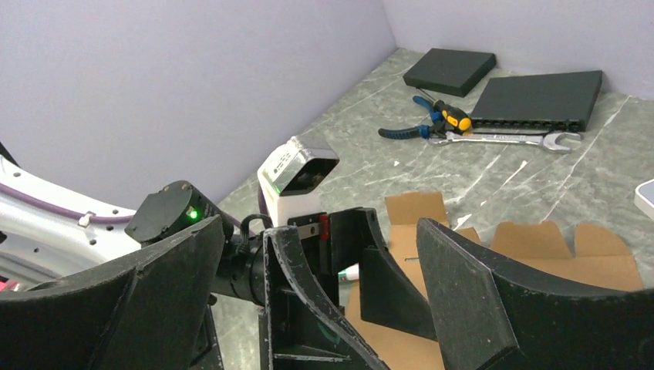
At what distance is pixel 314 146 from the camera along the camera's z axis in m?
0.240

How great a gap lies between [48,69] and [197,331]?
712 mm

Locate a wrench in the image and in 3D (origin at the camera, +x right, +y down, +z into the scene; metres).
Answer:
(501, 139), at (0.262, -0.067, 0.517)

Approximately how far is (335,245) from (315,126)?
0.601m

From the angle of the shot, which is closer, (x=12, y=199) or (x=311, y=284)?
(x=311, y=284)

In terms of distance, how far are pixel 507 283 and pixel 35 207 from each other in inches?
15.16

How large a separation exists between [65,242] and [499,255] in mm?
357

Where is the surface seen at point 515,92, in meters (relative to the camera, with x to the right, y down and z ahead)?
(0.294, -0.146, 0.534)

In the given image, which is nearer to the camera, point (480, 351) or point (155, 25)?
point (480, 351)

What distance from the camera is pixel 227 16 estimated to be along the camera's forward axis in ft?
2.267

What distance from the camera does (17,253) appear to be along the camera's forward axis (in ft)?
1.024

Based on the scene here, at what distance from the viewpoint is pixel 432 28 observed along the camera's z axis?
72.9cm

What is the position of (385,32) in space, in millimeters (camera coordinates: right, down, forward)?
(139, -395, 873)

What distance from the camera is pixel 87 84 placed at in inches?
24.84

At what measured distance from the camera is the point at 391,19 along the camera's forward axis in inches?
33.19

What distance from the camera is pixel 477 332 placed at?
0.286ft

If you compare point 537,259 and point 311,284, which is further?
point 537,259

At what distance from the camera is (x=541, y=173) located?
1.484 ft
